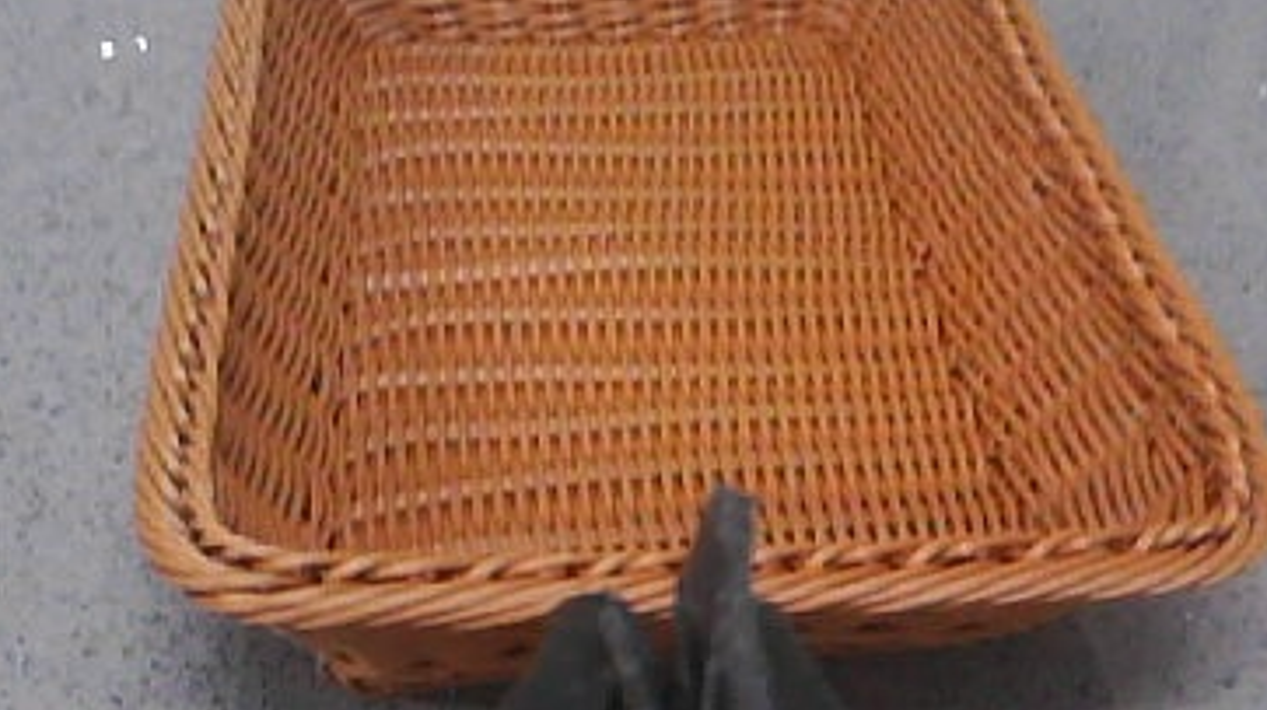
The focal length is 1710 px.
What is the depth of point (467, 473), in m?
0.43
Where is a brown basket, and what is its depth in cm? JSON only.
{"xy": [684, 236], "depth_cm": 51.7}
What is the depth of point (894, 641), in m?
0.40
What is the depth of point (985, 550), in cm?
35.2
